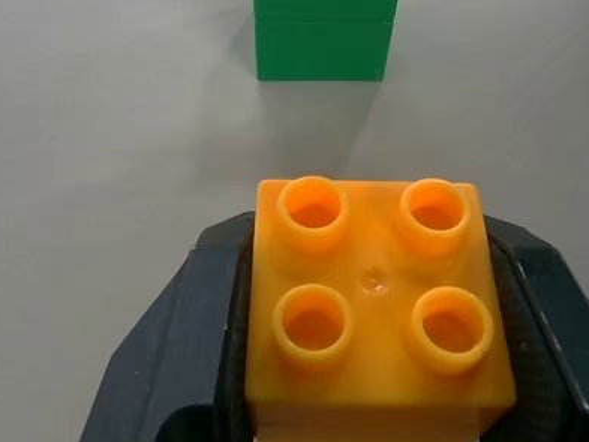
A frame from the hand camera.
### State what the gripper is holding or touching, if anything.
The gripper is holding an orange plastic block with four round hollow studs.

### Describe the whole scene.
An orange toy block with four hollow studs sits between the dark jaws of a gripper at the bottom of the view. Beyond it, a green block is partly visible at the top edge. The surface around them is plain and light grey, with soft shadows.

### Assess if the small orange studded plastic cube seen at (376,319) is at a larger distance from the camera than the spot at pixel (219,200). Yes or no?
No.

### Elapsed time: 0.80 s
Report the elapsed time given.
0.80 s

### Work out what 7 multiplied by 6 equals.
42

### I'm trying to figure out how much farther back the spot at pixel (135,237) is than the spot at pixel (328,300). Any idea? Round it.
Roughly 5 centimeters.

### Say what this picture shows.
A dark gripper holds an orange studded toy block above a plain grey surface, with a green block nearby.

### how far away is the spot at pixel (173,164) from the camera in this shot
Round it.
Roughly 14 centimeters.

